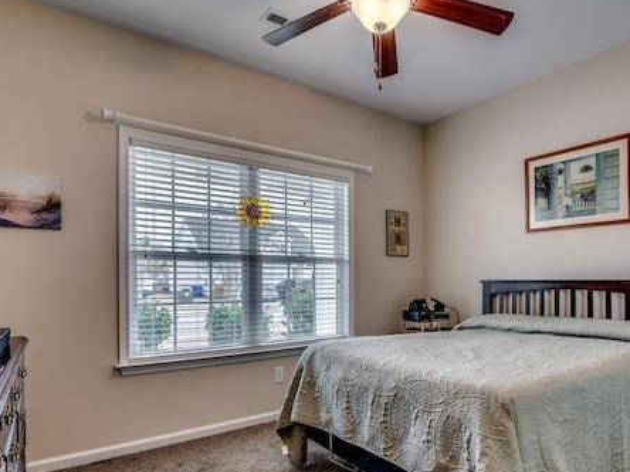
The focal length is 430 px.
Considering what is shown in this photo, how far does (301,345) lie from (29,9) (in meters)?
2.79

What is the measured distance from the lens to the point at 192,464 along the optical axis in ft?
8.31

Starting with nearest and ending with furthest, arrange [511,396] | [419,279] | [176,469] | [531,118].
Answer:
[511,396], [176,469], [531,118], [419,279]

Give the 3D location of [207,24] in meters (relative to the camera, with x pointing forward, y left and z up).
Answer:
(2.83, 0.67, 1.33)

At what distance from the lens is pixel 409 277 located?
421 centimetres

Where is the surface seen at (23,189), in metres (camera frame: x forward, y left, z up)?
(2.52, 1.63, 0.26)

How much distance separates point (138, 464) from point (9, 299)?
3.93 ft

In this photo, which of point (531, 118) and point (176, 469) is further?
point (531, 118)

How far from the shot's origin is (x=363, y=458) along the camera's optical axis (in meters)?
2.09

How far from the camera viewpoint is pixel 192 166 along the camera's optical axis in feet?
10.2

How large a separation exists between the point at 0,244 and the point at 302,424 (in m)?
1.95

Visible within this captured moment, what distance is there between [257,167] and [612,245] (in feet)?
8.64

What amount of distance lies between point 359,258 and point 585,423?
2434 millimetres

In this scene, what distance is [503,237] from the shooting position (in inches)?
142

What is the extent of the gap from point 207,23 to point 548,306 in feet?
10.2

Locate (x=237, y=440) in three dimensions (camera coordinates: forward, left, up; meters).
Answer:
(2.90, 0.53, -1.41)

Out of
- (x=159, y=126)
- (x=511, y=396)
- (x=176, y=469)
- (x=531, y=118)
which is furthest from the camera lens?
(x=531, y=118)

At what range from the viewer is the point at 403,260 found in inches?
165

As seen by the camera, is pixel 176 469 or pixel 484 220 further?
pixel 484 220

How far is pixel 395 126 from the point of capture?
426cm

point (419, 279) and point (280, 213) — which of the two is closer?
point (280, 213)

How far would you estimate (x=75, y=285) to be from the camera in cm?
263

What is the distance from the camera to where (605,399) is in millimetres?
1693
